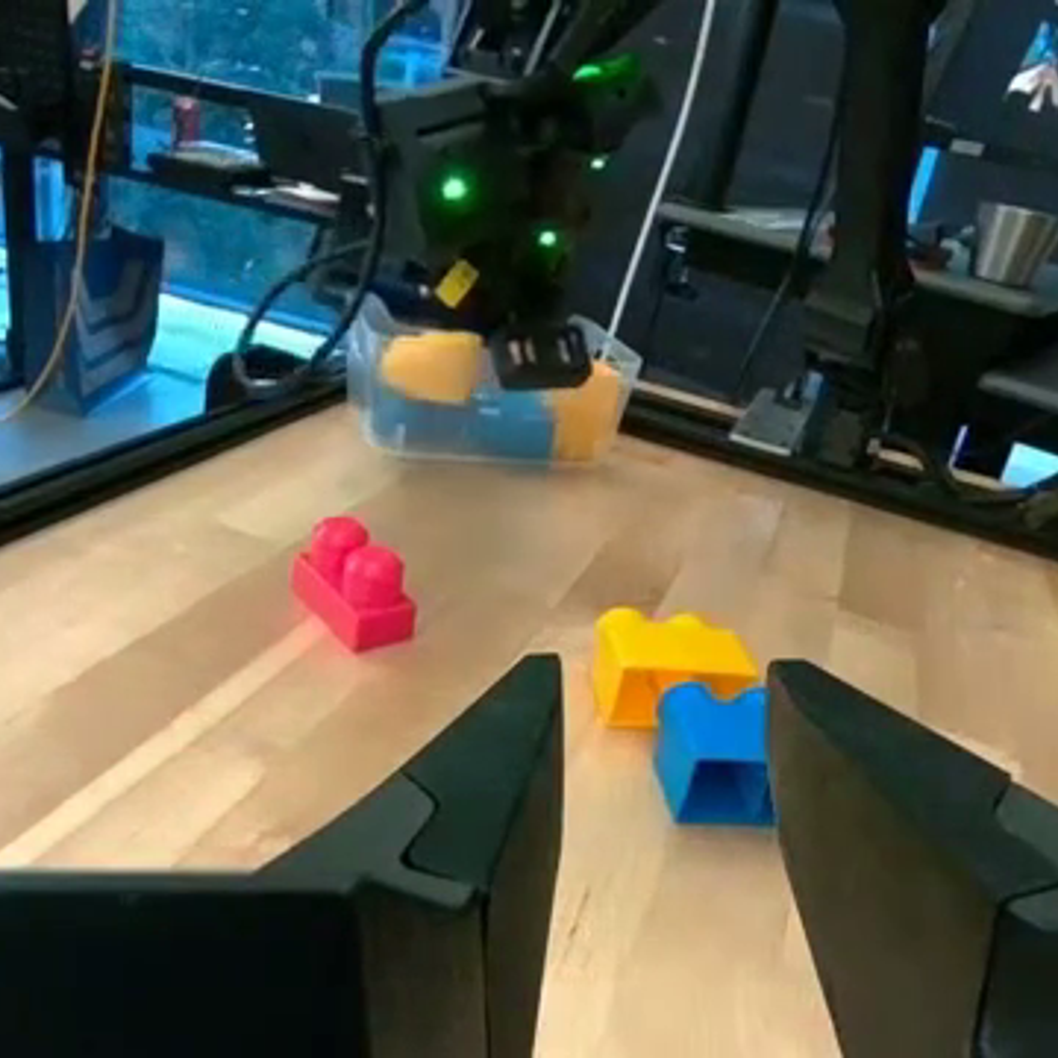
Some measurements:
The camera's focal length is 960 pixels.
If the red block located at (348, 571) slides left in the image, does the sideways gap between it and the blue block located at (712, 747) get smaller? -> No
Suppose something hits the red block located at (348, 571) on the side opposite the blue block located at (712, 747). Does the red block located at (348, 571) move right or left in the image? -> Right
